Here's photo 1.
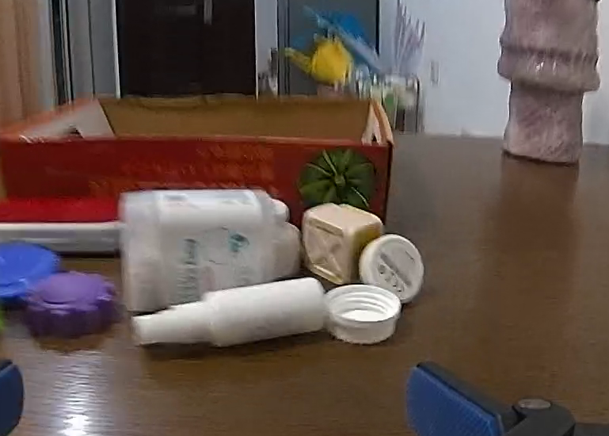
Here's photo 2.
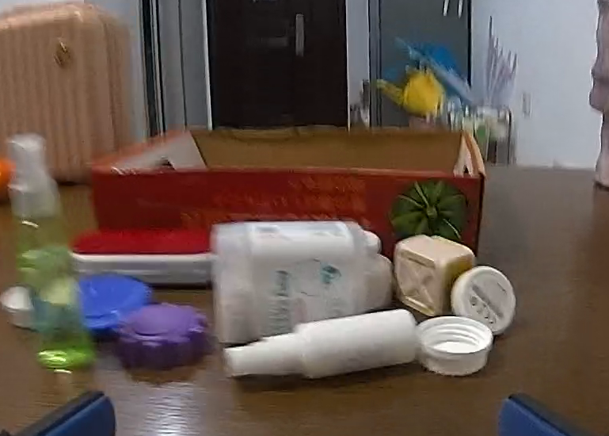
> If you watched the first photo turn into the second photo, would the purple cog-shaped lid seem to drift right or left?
Right.
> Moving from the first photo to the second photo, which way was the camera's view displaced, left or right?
Left.
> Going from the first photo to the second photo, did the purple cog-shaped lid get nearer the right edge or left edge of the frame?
Right edge.
